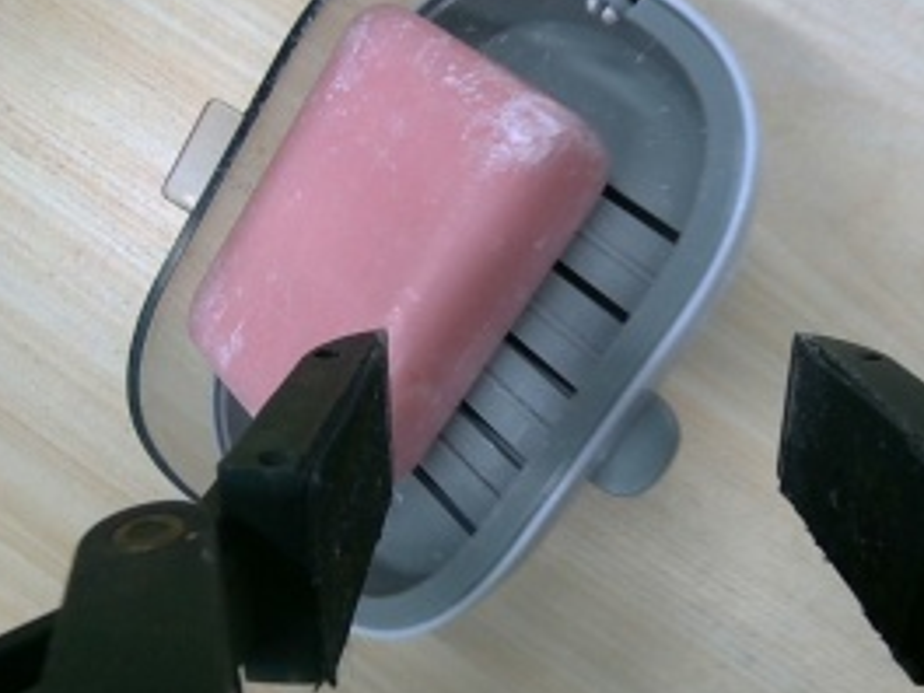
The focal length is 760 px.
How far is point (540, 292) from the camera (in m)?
0.150
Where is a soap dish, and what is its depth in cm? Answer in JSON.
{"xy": [565, 421], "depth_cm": 14.8}
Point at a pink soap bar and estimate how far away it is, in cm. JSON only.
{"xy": [435, 176], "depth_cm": 13.4}
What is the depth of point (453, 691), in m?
0.206
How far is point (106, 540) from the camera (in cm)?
6.5
